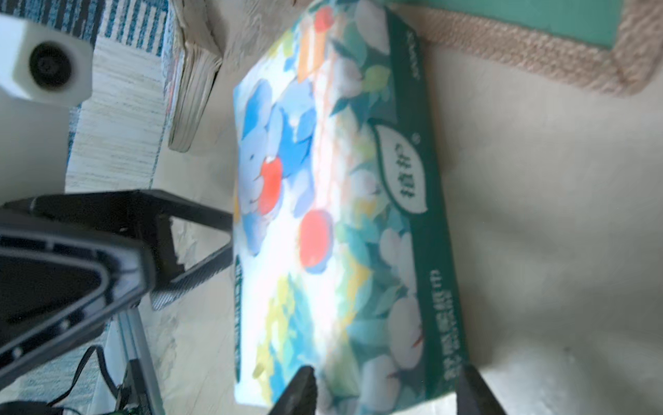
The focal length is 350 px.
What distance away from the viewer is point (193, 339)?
1.188 feet

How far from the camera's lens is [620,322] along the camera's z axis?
0.088 metres

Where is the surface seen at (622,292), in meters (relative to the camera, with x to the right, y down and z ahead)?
(0.082, 0.023, 0.088)

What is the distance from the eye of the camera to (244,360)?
5.67 inches

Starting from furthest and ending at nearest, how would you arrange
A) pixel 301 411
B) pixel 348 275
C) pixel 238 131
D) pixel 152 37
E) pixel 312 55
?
pixel 152 37 → pixel 238 131 → pixel 312 55 → pixel 348 275 → pixel 301 411

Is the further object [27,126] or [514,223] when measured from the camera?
[27,126]

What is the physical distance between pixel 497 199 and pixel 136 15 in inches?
26.33

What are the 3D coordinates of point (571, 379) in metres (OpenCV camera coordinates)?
(0.072, 0.048, 0.097)

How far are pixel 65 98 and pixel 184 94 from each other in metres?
0.243

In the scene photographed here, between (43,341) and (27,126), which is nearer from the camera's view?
(43,341)

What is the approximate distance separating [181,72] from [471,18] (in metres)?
0.369

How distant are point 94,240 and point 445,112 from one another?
14.1cm

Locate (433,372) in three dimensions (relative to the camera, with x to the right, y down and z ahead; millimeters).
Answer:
(33, 48, 108)

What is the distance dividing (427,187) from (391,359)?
5.8 cm

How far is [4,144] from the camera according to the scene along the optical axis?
0.178m

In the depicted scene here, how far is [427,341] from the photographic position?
110mm

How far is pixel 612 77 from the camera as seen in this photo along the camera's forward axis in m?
0.090

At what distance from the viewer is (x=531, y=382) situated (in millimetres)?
107

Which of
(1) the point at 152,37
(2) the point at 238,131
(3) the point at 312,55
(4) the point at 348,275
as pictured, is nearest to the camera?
(4) the point at 348,275

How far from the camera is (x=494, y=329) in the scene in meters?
0.119

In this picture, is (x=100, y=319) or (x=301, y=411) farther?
(x=100, y=319)

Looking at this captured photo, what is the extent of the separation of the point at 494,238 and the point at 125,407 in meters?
0.481

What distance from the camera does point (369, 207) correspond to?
0.369 feet
